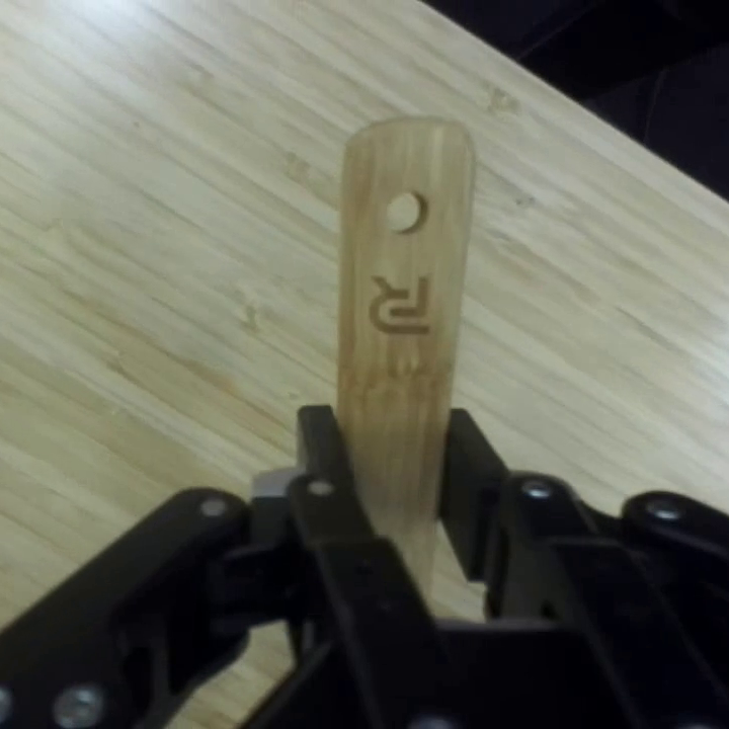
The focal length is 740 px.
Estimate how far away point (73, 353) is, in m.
0.25
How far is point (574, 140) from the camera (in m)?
0.23
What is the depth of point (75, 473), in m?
0.25
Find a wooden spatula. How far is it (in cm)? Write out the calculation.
Position in the image: (407, 163)
Opposite edges: (339, 349), (454, 357)
Apparent span = sqrt((454 - 339)^2 + (357 - 349)^2) = 115 px
Actual span ≈ 2.3 cm
Depth = focal length * actual span / apparent span = 740 * 2.3 / 115 = 14.8 cm
